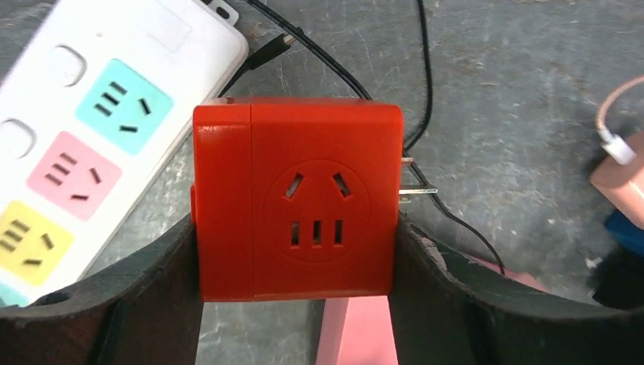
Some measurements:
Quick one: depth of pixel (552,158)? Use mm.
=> 261 mm
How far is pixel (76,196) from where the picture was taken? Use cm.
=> 19.2 cm
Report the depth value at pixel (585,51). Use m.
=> 0.247 m
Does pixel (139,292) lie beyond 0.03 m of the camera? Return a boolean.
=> true
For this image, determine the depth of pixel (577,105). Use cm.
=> 25.5 cm
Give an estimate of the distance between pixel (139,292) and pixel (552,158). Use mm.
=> 258 mm
